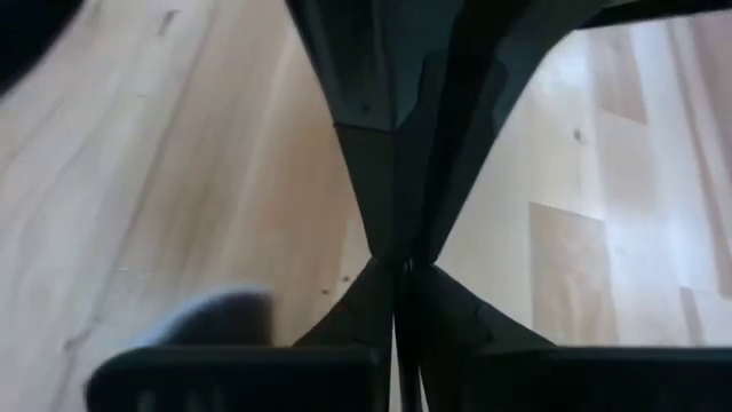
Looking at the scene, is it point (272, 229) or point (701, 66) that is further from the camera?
point (701, 66)

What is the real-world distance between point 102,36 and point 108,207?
0.251ft

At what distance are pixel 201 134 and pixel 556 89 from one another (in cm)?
19.4

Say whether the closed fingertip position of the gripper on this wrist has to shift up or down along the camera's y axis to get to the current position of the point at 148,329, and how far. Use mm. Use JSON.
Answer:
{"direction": "down", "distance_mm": 20}

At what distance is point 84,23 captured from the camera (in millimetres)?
151

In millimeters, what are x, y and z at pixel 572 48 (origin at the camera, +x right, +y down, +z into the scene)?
(131, -103, 235)

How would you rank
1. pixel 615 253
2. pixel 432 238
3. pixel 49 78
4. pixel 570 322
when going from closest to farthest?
pixel 432 238 → pixel 49 78 → pixel 570 322 → pixel 615 253

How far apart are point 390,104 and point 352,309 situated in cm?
4.1

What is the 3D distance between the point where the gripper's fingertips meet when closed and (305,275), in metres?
0.047

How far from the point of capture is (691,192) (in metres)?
0.218

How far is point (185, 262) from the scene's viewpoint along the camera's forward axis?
5.18 inches

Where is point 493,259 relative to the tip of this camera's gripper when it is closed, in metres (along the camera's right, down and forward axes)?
(0.046, 0.003, 0.057)

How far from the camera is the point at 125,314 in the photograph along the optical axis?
0.398 ft

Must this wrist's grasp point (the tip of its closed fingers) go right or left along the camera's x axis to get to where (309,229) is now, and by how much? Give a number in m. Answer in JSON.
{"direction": "left", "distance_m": 0.034}

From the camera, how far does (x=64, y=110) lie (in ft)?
0.452

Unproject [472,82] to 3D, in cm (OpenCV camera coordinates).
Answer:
(2.3, -2.8, 8.0)

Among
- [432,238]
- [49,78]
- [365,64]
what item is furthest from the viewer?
[49,78]

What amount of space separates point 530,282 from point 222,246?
13.3 centimetres

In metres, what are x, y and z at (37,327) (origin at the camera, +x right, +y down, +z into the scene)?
(-0.103, 0.037, 0.114)

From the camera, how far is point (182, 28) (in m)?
0.163

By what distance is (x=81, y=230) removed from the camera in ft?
0.414

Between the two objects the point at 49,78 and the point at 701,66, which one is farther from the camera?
the point at 701,66

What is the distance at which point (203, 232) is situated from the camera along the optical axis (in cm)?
13.7

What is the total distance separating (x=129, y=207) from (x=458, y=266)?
0.130m

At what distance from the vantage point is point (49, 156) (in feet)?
0.430

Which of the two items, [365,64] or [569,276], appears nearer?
[365,64]

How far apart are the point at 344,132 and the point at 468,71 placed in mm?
30
